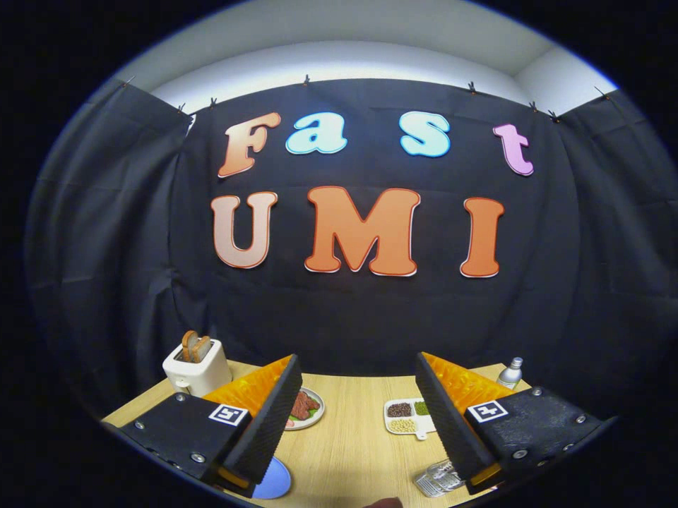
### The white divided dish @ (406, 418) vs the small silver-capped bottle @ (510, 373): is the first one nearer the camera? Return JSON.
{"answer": false}

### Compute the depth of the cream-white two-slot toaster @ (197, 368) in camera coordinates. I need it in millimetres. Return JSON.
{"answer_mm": 382}

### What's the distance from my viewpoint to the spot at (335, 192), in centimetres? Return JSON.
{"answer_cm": 68.5}

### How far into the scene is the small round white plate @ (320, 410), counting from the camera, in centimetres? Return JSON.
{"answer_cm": 44.1}

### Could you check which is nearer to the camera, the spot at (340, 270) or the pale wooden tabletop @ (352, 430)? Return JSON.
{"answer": "pale wooden tabletop @ (352, 430)"}

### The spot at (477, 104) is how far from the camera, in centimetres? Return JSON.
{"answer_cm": 58.3}

